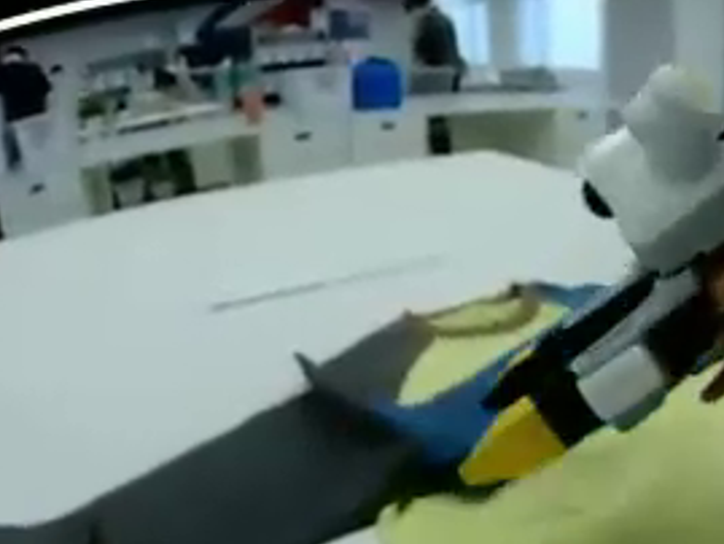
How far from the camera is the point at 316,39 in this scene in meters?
5.60

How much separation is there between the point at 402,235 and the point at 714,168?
1.807 feet

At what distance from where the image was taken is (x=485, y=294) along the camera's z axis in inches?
21.68

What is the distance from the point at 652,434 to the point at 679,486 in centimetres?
5.5

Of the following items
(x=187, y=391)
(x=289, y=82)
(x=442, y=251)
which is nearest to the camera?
(x=187, y=391)

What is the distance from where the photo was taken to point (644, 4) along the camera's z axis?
3553mm

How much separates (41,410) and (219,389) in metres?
0.16

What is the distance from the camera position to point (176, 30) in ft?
17.24

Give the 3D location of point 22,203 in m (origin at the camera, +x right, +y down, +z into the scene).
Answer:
(-1.462, -0.334, 2.149)

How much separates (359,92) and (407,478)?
2.52 meters

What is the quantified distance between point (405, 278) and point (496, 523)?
1.150 feet

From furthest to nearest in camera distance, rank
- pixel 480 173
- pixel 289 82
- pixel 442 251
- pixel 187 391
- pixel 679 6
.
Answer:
pixel 679 6 → pixel 289 82 → pixel 480 173 → pixel 442 251 → pixel 187 391

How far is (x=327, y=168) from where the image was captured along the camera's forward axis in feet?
8.40

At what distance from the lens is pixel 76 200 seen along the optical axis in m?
2.25

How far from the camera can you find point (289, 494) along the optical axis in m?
0.31

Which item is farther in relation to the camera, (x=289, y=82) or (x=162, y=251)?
(x=289, y=82)

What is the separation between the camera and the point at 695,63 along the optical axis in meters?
3.51

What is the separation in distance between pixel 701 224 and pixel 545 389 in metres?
0.10

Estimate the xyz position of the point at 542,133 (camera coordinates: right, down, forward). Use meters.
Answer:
(0.997, -0.797, 3.040)

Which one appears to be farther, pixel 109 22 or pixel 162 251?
pixel 109 22

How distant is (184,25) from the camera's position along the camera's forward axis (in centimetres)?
526.7

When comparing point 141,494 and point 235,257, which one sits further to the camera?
point 235,257

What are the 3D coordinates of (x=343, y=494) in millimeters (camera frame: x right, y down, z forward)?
(-11, 123, 301)
